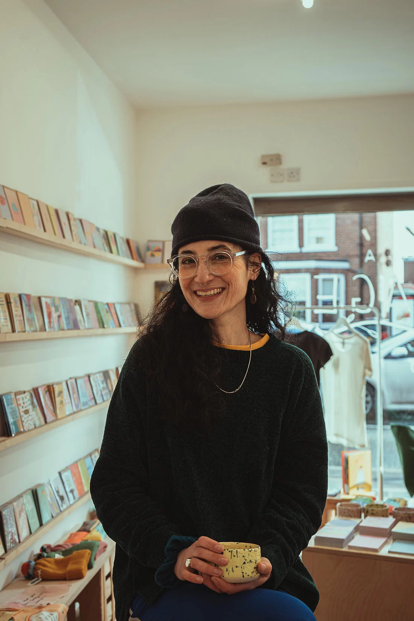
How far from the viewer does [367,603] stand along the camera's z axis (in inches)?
84.3

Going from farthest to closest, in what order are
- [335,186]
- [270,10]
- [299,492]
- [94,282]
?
[335,186]
[94,282]
[270,10]
[299,492]

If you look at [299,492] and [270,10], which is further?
[270,10]

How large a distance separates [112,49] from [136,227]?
1.37 meters

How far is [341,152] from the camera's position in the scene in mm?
4055

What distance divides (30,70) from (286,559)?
2440mm

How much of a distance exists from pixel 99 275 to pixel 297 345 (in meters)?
1.31

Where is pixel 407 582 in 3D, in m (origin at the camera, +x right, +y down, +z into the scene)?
(0.76, 1.03, 2.10)

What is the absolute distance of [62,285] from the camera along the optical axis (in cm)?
297

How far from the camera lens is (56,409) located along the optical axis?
2.66 metres

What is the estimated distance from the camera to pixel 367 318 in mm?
4176

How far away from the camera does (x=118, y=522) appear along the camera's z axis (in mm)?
1240

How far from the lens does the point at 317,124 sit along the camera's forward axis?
408cm

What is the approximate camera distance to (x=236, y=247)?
1388 millimetres

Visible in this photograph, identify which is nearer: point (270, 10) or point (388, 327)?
point (270, 10)

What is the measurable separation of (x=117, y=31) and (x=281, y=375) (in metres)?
2.51

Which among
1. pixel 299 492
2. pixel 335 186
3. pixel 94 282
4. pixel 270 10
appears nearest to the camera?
pixel 299 492

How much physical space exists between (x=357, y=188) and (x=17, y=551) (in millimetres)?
3201

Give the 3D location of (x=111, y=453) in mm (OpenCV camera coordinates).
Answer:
(-223, 334, 1294)

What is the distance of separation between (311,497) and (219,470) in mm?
233

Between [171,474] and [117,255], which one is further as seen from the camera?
[117,255]

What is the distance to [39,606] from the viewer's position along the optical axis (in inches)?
81.9

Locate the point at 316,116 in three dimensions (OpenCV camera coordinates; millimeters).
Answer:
(808, -1432, 4086)
